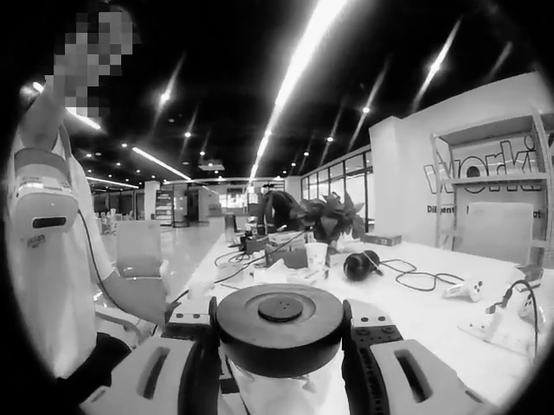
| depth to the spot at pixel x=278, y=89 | 225.2 cm |
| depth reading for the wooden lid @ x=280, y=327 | 8.0 cm |
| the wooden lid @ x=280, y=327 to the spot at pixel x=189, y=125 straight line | 391.7 cm |
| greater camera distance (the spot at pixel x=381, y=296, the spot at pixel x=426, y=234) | The spot at pixel x=426, y=234 |
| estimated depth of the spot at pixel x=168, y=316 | 24.4 cm |
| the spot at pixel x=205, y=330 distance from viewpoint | 6.5 cm |
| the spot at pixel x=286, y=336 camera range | 7.3 cm |
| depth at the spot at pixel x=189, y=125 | 299.2 cm |
